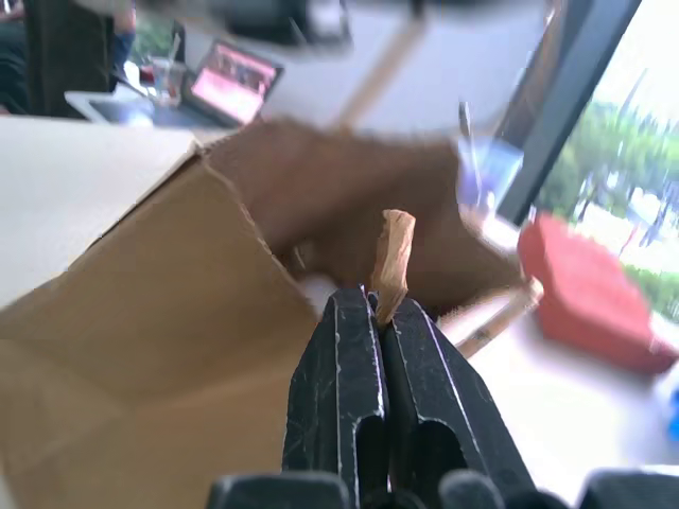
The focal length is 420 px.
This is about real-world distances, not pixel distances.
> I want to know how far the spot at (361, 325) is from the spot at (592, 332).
roughly 382 millimetres
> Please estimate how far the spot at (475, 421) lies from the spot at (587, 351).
roughly 390 millimetres
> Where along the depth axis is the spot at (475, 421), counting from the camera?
roughly 58 millimetres
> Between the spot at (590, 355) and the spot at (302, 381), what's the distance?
roughly 393 millimetres
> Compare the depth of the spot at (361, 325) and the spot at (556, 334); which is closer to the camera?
the spot at (361, 325)
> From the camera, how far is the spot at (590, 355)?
roughly 373 millimetres
